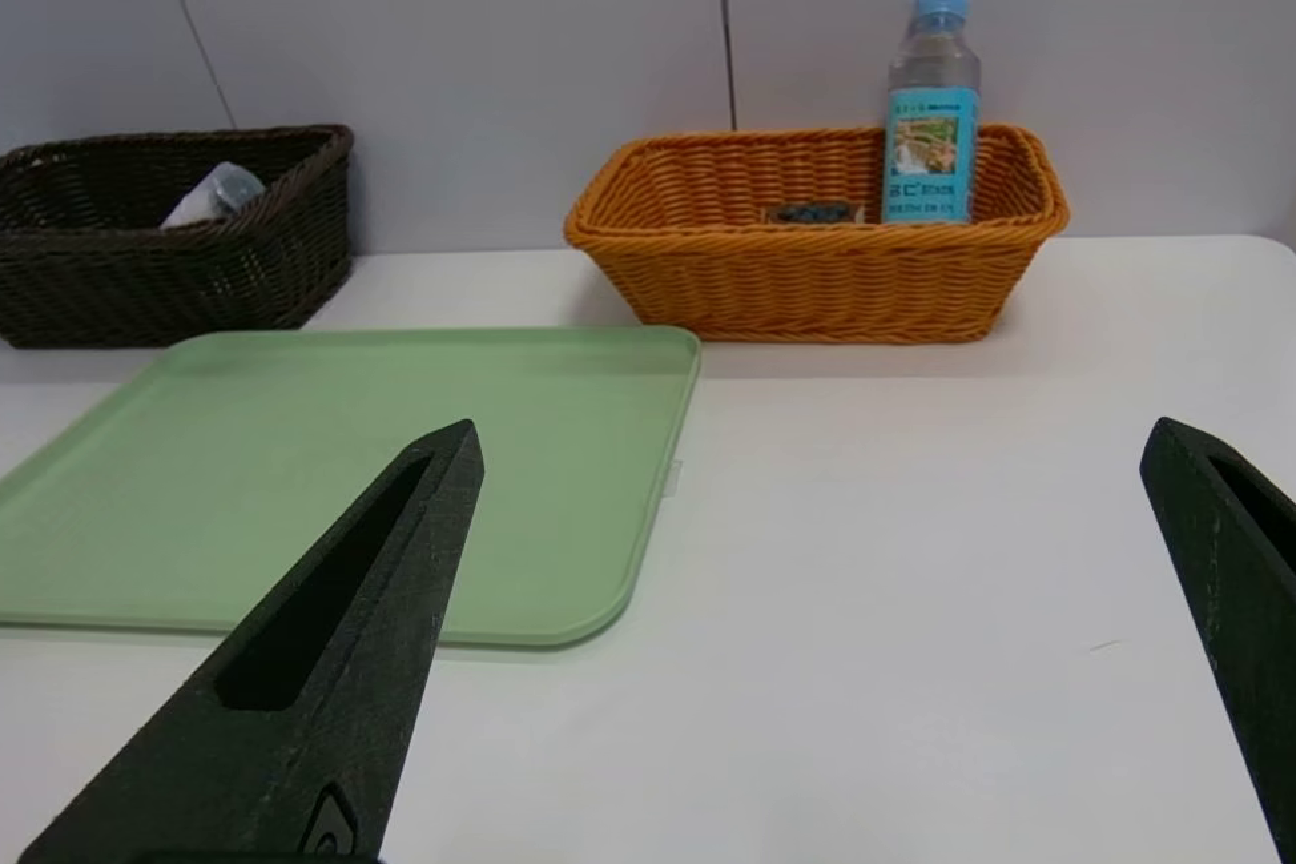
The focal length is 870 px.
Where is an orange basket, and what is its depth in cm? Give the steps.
Pixel: (724, 274)
Edges: (570, 243), (1057, 231)
Size in the image = √((1057 - 570)² + (243 - 231)²) = 487 px
Real size ≈ 26.7 cm
Depth = focal length × real size / size in the image = 870 × 26.7 / 487 = 47.7 cm
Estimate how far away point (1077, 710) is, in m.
0.317
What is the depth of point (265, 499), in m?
0.460
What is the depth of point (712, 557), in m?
0.401
